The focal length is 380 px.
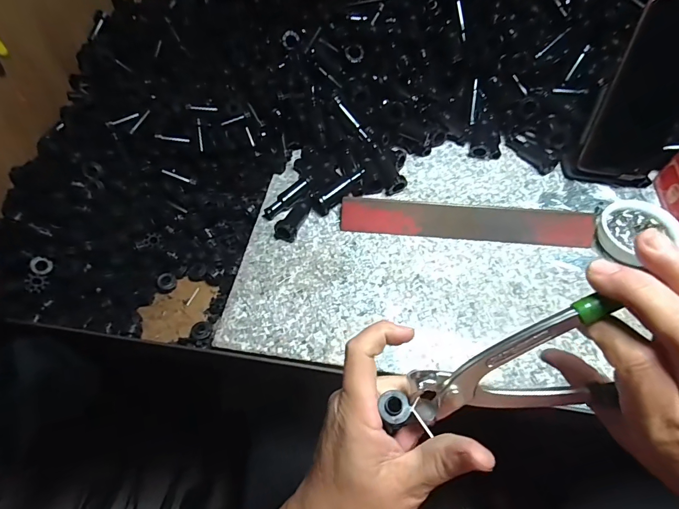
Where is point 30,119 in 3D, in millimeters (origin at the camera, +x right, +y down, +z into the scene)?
(-341, -150, 422)

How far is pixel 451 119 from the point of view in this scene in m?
0.487

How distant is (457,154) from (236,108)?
0.284 metres

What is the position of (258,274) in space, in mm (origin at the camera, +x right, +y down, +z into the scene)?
(-83, 21, 390)

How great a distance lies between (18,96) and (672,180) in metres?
0.714

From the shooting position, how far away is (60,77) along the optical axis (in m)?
0.454

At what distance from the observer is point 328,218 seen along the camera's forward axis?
1.414 ft

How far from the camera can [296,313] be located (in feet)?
1.191

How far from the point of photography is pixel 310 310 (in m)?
0.365

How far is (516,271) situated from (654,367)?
0.717 ft

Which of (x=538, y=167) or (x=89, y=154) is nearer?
(x=89, y=154)

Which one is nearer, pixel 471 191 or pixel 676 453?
pixel 676 453

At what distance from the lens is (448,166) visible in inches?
18.82

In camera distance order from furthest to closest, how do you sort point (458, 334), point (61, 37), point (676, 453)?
point (61, 37)
point (458, 334)
point (676, 453)

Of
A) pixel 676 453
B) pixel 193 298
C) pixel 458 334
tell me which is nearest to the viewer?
pixel 676 453

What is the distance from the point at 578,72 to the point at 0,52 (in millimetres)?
647

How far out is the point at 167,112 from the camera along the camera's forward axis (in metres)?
0.452

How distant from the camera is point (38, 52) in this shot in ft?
1.387

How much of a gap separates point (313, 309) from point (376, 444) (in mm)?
171

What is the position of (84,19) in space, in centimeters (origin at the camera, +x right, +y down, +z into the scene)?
(-31.6, -29.2, 47.4)

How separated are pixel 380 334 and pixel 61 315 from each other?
0.338 meters

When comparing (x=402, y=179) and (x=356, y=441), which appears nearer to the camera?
(x=356, y=441)

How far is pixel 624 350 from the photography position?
0.180 m
